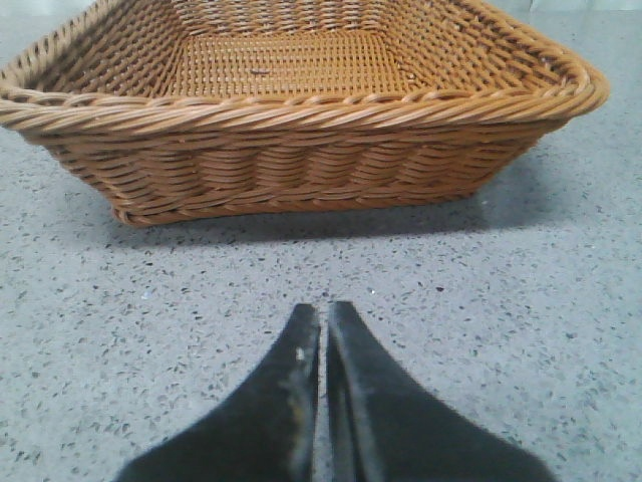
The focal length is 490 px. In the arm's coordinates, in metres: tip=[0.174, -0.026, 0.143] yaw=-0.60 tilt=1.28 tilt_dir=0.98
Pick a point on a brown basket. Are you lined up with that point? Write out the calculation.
Brown basket: at (301, 119)
Going straight down, the gripper lands at: (313, 446)
Error right in the image ≈ -0.008 m
Error up in the image ≈ 0.084 m
Image right, in the arm's axes = (cos(yaw), sin(yaw)) = (cos(-0.60), sin(-0.60)) = (0.825, -0.565)
Image up, in the arm's axes = (-sin(yaw), cos(yaw)) = (0.565, 0.825)
Move = error right × image right + error up × image up = -0.008 × (0.825, -0.565) + 0.084 × (0.565, 0.825) = (0.041, 0.074) m
Goal = tip + move = (0.174, -0.026) + (0.041, 0.074) = (0.215, 0.048) m
Distance to move = √(0.041² + 0.074²) = 0.085 m
Lined up (within 0.02 m)? 0.085 ≥ 0.02, so no
